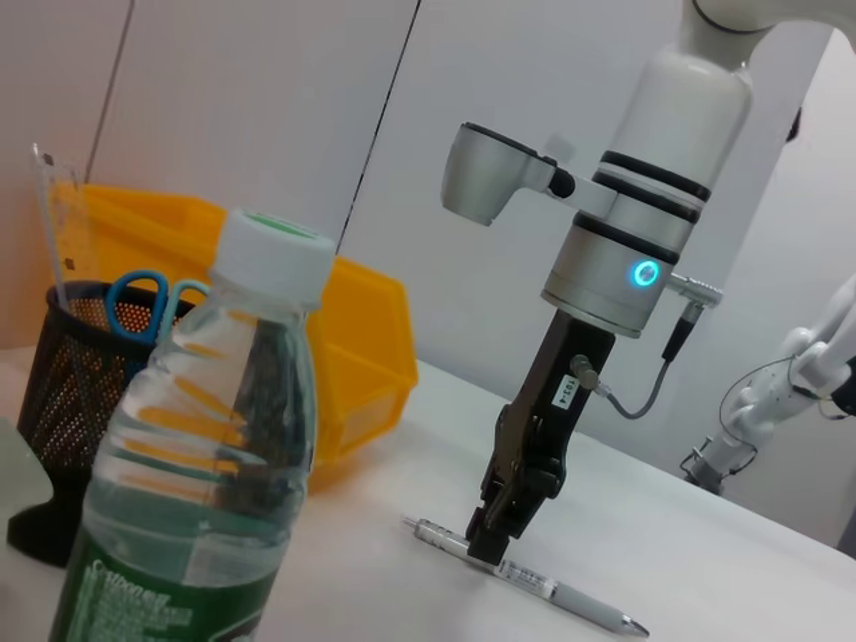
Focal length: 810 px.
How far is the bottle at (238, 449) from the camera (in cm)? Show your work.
Real size ≈ 5.5 cm
Edges: (112, 416), (309, 468)
Apparent size = √((309 - 112)² + (468 - 416)²) = 204 px
Depth = focal length × real size / apparent size = 810 × 5.5 / 204 = 21.8 cm
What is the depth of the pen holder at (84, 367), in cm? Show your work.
Real size ≈ 12.6 cm
Edges: (45, 561), (108, 284)
Apparent size = √((108 - 45)² + (561 - 284)²) = 284 px
Depth = focal length × real size / apparent size = 810 × 12.6 / 284 = 35.9 cm
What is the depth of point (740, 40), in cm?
41.8
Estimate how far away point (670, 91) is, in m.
0.41
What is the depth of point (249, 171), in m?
0.71
